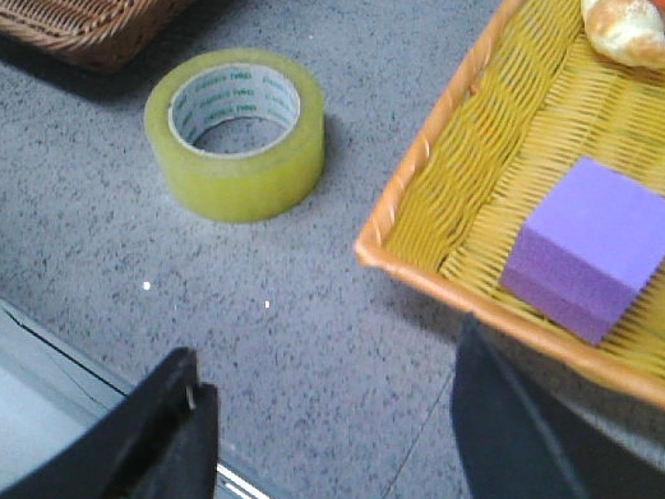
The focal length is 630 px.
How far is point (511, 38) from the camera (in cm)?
41.0
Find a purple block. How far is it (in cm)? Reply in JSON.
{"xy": [596, 245], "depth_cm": 29.6}
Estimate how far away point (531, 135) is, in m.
0.42
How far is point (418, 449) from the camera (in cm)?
31.5
